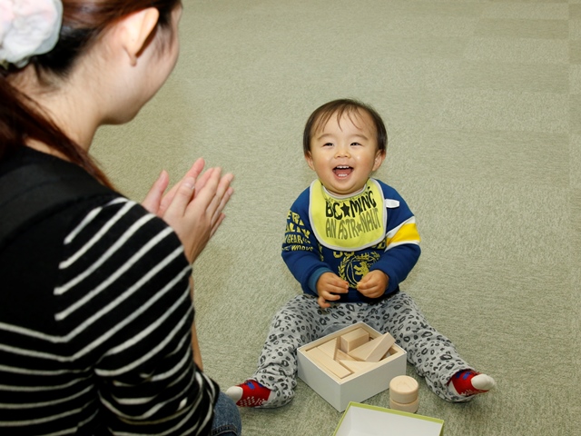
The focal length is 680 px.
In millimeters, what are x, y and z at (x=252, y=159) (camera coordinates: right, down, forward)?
(-142, -221, 2588)

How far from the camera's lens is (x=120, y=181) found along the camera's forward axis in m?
2.49

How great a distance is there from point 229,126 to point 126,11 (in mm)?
2144

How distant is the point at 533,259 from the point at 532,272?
62 millimetres

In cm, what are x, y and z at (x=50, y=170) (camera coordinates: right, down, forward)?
(-24, -5, 69)

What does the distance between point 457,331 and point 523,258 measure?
1.24 feet

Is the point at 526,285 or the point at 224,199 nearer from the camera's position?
the point at 224,199

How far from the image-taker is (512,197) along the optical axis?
2.24 metres

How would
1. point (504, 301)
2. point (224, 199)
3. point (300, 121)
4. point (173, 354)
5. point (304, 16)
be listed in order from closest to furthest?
point (173, 354) → point (224, 199) → point (504, 301) → point (300, 121) → point (304, 16)

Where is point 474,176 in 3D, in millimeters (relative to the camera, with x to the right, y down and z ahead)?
(639, -144, 2381)

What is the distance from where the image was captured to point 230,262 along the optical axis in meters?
2.00

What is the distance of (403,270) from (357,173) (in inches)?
9.6

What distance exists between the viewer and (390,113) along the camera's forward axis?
2.90 metres

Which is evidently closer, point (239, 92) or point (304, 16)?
point (239, 92)

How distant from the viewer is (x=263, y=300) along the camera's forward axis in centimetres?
185

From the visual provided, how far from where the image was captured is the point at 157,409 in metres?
0.75

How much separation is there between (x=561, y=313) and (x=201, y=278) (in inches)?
37.8

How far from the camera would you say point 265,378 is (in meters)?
1.48

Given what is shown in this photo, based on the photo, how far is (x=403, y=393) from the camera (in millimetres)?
1409

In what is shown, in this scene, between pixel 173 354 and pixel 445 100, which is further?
pixel 445 100

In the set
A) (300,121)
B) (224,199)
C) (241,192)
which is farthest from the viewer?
(300,121)

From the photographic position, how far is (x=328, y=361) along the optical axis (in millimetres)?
1517

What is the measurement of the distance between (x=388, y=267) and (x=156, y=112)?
1.80 metres
